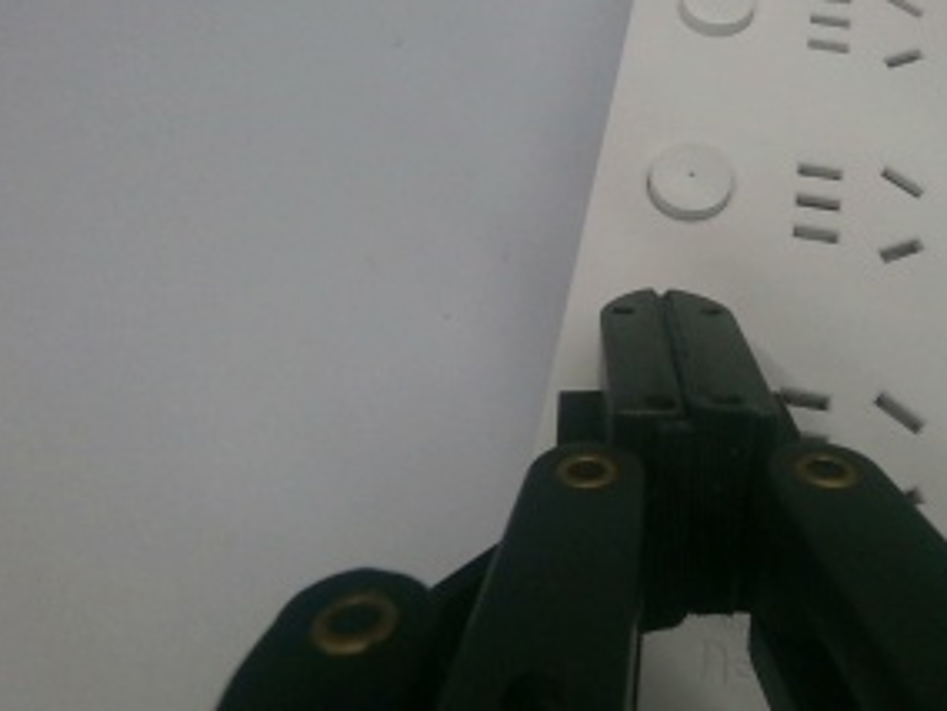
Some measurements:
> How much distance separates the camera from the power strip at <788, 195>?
Maybe 12.5 centimeters.
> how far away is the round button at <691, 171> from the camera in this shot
The round button at <691, 171> sits about 12.6 centimeters away.
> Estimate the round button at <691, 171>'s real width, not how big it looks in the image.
I'd say 1.4 centimeters.
